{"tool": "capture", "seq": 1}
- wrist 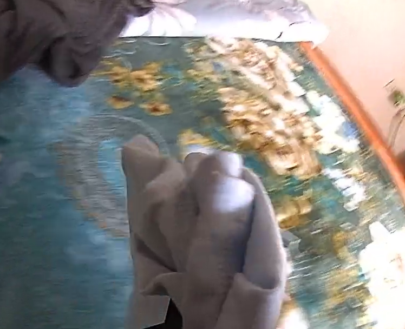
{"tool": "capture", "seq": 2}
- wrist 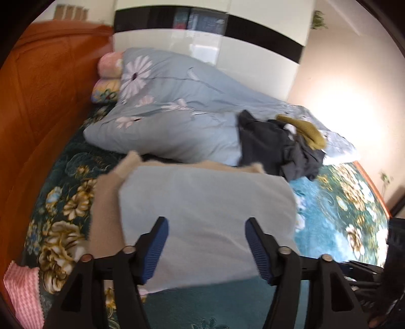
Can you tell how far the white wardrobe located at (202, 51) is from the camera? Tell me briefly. Somewhere near 117.3 centimetres.
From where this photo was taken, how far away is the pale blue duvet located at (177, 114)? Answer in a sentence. I'd say 47.5 centimetres.
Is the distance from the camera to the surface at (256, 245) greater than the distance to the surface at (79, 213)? no
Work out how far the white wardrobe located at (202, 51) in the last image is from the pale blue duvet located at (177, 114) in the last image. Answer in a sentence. They're about 126.5 centimetres apart.
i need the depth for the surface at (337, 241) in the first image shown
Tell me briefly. Around 55.0 centimetres.
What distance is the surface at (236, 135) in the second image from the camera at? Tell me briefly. Approximately 58.5 centimetres.
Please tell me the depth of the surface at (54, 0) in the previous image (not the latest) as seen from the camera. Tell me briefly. 30.5 centimetres from the camera.
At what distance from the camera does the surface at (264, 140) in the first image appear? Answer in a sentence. That's 58.2 centimetres.
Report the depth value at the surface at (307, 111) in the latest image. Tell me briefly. Maybe 131.6 centimetres.
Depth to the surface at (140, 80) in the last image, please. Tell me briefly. Somewhere near 63.9 centimetres.
